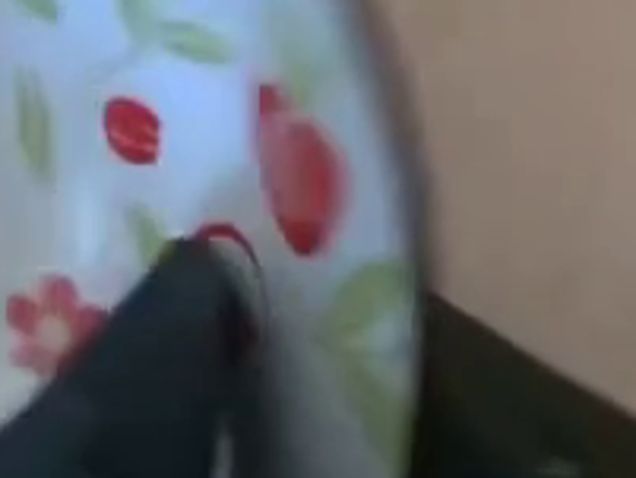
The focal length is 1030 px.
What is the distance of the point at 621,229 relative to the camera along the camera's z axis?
159mm

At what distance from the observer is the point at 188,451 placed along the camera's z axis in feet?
0.220

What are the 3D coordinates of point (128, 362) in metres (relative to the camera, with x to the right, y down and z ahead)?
(-0.014, 0.009, 0.075)

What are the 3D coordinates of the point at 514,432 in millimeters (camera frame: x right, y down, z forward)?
(12, 12, 71)

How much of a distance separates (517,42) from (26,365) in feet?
0.278

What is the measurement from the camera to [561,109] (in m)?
0.158

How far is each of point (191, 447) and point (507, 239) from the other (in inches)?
3.87

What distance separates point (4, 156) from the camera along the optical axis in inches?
5.22

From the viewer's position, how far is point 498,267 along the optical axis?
0.514 feet

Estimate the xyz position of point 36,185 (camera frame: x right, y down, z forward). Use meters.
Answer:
(-0.037, -0.007, 0.132)

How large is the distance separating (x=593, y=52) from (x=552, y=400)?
9.5cm

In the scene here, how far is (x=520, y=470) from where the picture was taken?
0.217 feet

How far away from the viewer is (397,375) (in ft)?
0.261

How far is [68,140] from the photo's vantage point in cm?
12.7

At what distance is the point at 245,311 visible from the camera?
3.67 inches

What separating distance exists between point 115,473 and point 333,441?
0.088 feet
